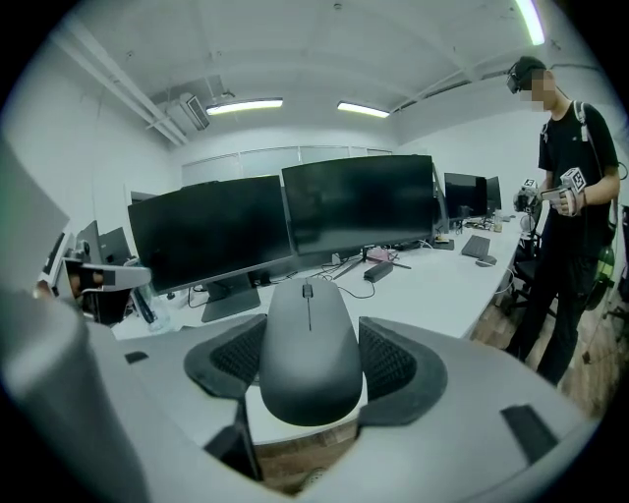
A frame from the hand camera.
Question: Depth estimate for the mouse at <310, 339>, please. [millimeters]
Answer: The mouse at <310, 339> sits about 75 millimeters away.

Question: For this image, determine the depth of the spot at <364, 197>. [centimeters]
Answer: The camera is 54.1 centimeters from the spot at <364, 197>.

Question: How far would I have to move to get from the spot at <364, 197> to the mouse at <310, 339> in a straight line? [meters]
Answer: My estimate is 0.560 meters.

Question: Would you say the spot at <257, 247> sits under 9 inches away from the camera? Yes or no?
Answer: no

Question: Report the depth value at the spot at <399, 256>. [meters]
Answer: Around 0.688 meters.

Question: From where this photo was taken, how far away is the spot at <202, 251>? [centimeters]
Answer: The depth is 41.4 centimeters.

